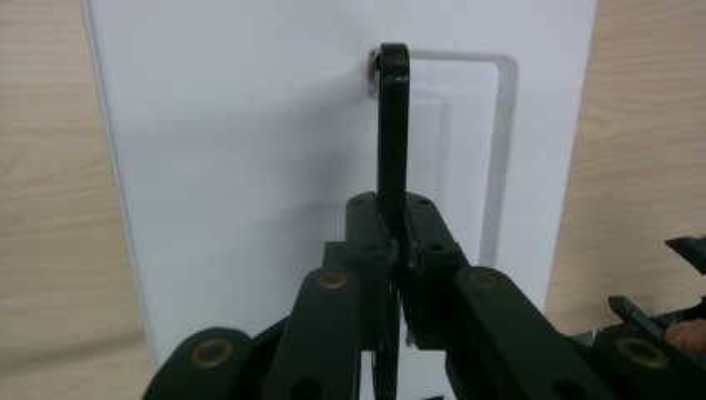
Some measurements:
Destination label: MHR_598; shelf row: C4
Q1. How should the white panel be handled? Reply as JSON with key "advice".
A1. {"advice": "Grip it gently to avoid scratching its smooth surface."}

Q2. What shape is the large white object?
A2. It looks roughly rectangular, with straight sides.

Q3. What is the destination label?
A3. MHR_598

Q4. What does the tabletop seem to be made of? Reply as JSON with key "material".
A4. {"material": "wood or wood-look laminate"}

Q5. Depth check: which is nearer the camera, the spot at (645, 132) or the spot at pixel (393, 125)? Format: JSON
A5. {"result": "spot at pixel (393, 125)"}

